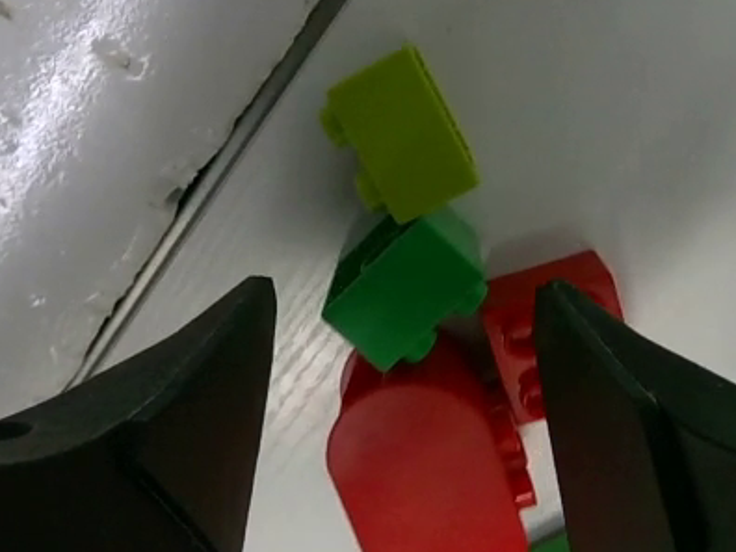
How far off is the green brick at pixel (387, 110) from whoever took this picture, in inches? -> 5.7 in.
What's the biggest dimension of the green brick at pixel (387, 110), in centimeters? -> 3.1 cm.
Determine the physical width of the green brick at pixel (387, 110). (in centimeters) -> 2.0 cm.
